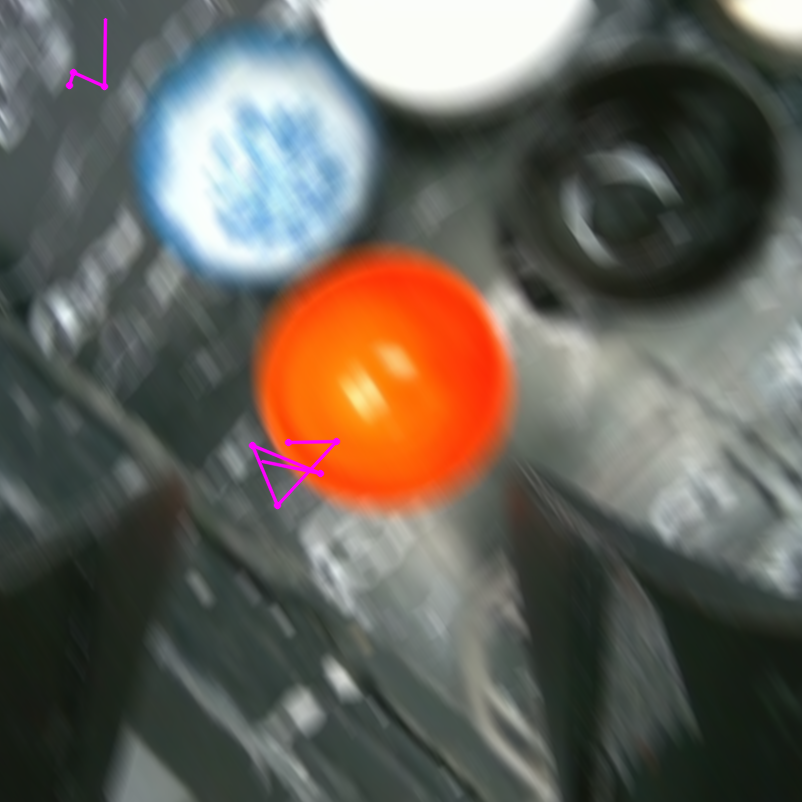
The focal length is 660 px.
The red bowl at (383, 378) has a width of 114 mm.
